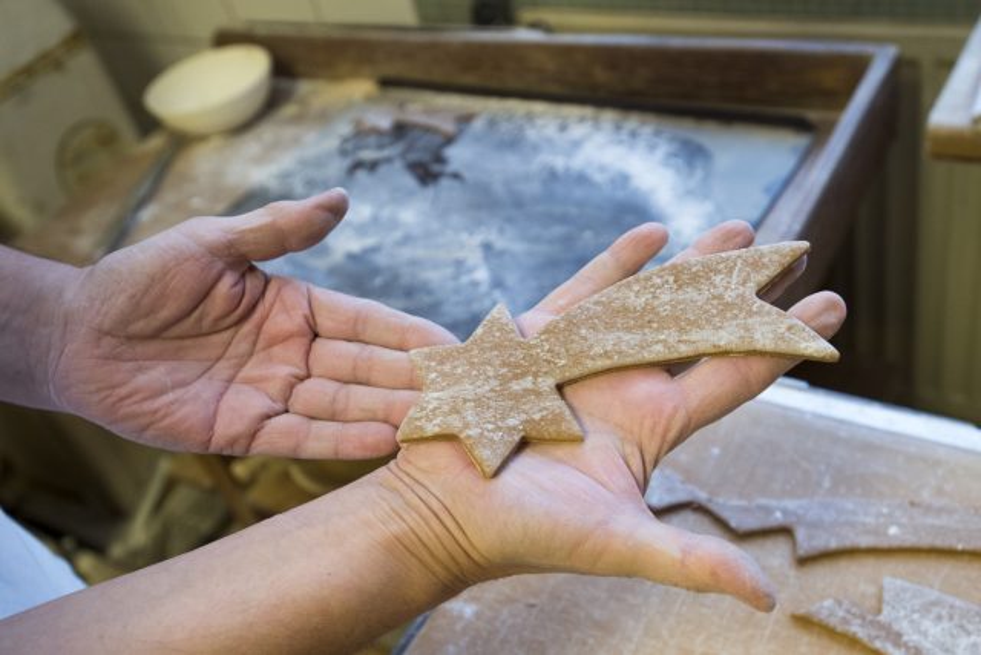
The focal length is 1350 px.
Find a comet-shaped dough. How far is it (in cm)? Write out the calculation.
Location: (601, 342)
Opposite edges: (399, 428), (807, 250)
Apparent size = √((807 − 399)² + (428 − 250)²) = 445 px
Actual size ≈ 16.5 cm
Distance from the camera = focal length × actual size ÷ apparent size = 1350 × 16.5 ÷ 445 = 50.1 cm
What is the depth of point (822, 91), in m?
0.71
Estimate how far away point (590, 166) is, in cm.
72.3
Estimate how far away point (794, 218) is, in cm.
60.9
